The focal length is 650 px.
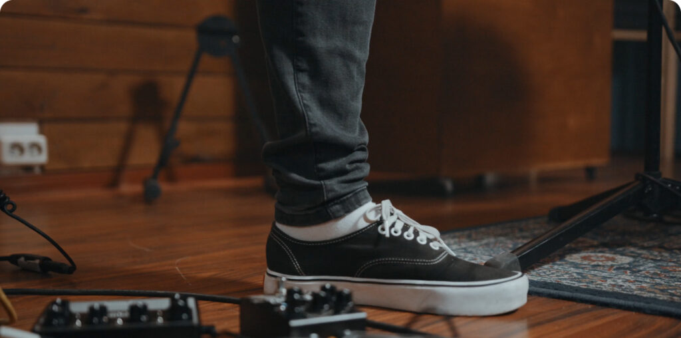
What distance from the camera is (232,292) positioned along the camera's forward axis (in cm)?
80

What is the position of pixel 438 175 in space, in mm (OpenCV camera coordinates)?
(272, 19, 1795)

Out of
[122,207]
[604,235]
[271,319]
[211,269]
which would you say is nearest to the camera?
[271,319]

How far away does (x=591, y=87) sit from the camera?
2234 millimetres

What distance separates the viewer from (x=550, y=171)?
2693mm

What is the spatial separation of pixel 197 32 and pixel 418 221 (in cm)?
98

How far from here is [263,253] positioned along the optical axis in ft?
3.48

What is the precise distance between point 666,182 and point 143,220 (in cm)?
107

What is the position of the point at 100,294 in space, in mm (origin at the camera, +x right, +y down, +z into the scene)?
(-280, 146, 754)

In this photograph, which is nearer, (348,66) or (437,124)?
(348,66)

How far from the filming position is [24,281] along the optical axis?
0.87m

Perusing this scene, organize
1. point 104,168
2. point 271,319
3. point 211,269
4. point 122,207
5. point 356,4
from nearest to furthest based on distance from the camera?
1. point 271,319
2. point 356,4
3. point 211,269
4. point 122,207
5. point 104,168

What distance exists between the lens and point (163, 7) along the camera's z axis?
220 centimetres

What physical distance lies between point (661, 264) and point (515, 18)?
3.78 feet

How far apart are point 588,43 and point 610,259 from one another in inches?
56.0

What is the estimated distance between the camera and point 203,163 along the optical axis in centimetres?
234

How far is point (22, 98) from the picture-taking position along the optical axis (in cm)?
193

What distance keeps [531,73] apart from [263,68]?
1.03 metres

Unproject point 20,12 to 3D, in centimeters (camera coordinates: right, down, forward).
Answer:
(-94, -46, 191)

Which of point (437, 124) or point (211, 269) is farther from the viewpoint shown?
point (437, 124)

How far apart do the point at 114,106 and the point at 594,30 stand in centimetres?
164

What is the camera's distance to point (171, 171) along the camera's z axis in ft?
7.38

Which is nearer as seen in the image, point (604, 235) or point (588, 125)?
point (604, 235)
